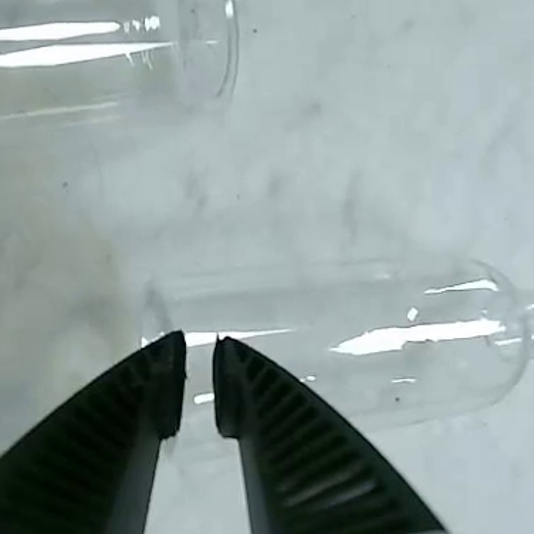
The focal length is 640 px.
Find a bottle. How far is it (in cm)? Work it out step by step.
Position in the image: (404, 341)
Edges: (351, 263), (359, 421)
Apparent span = sqrt((359 - 351)^2 + (421 - 263)^2) = 158 px
Physical span: about 5.2 cm
Depth = focal length * physical span / apparent span = 640 * 5.2 / 158 = 21.1 cm
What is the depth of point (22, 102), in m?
0.179
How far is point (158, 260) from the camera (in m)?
0.193
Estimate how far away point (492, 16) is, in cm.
23.5
